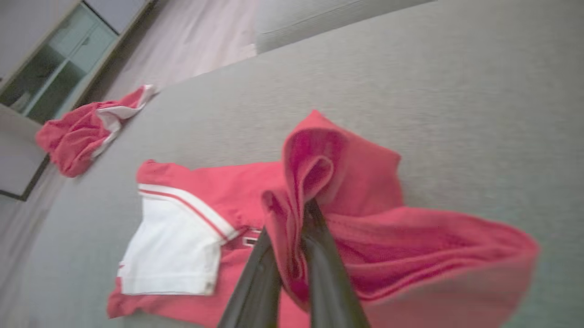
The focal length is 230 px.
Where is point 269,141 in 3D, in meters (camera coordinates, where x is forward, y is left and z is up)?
(0.252, 0.026, 0.046)

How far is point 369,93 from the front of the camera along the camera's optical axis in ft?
0.75

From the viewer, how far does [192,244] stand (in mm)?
217

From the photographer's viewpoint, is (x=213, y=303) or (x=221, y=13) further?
(x=221, y=13)

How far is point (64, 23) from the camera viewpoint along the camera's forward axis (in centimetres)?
148.5

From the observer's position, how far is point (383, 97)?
0.722 feet

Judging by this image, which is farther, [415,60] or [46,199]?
[46,199]

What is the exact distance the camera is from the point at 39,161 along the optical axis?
1630 mm

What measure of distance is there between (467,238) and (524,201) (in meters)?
0.06

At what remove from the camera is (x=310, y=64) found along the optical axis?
294 millimetres

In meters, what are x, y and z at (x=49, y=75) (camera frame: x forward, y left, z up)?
(1.524, 1.761, 0.778)

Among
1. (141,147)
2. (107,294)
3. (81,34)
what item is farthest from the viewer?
(81,34)

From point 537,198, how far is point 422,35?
0.20m

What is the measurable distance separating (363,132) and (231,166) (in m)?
0.14

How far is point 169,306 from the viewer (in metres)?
0.22

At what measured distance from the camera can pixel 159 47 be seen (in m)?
1.75

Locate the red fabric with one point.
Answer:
(319, 182)

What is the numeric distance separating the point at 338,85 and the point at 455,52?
117 mm
